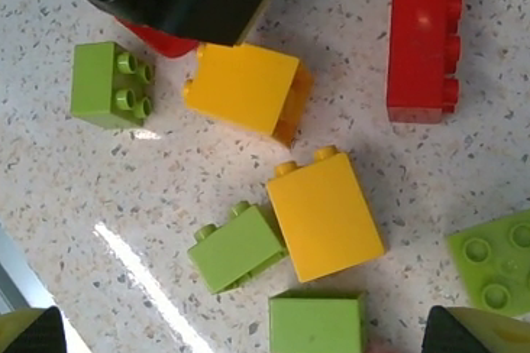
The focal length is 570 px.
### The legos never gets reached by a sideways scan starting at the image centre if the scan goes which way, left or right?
Left.

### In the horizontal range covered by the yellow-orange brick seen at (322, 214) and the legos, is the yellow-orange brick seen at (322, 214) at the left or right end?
Left.

